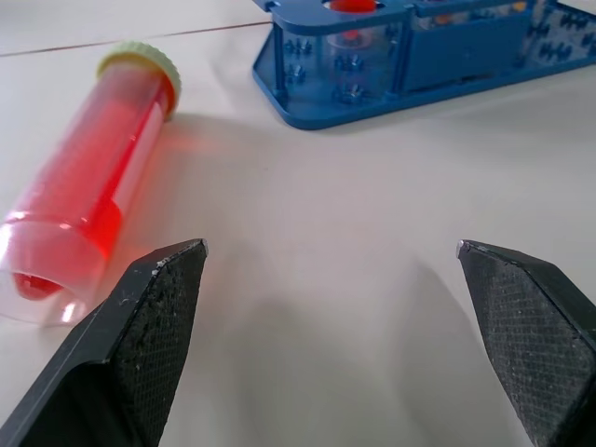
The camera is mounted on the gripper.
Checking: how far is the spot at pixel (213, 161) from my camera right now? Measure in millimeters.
155
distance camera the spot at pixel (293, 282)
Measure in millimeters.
113
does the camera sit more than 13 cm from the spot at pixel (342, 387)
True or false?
false
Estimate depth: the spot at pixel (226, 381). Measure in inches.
3.6
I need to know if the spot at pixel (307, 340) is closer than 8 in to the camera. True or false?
true
